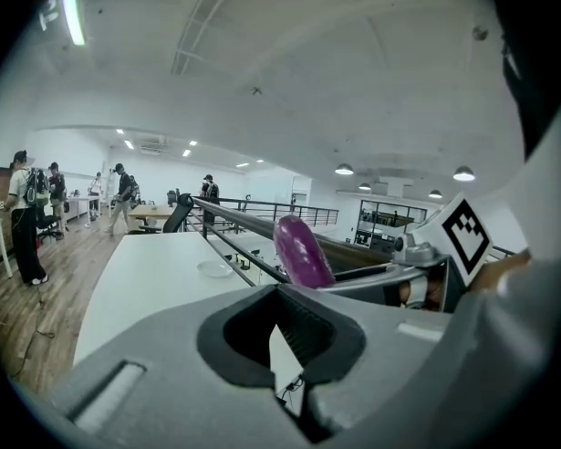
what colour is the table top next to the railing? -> white
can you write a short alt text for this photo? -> a wrist camera view of a gripper near a white table in a bright, open room with people standing in the background.
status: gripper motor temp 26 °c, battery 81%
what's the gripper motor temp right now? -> the gripper motor is at 26 °c.
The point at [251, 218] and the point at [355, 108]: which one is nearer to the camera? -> the point at [251, 218]
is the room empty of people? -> no, there are several people standing around on the left side.
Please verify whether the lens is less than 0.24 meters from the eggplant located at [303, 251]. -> yes
